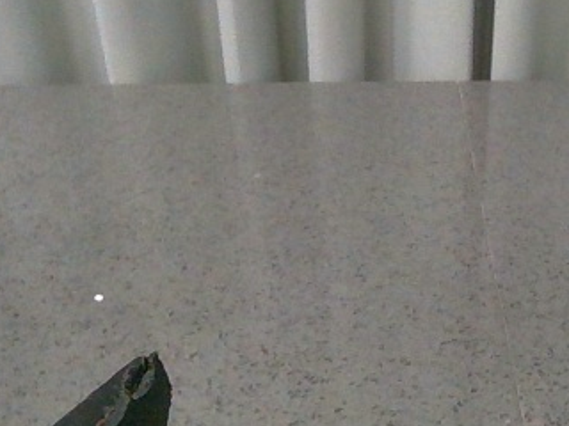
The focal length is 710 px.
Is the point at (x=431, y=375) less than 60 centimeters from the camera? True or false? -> True.
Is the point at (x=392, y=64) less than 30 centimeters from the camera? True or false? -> False.
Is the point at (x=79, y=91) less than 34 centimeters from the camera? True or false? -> False.
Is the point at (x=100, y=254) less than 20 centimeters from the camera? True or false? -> False.
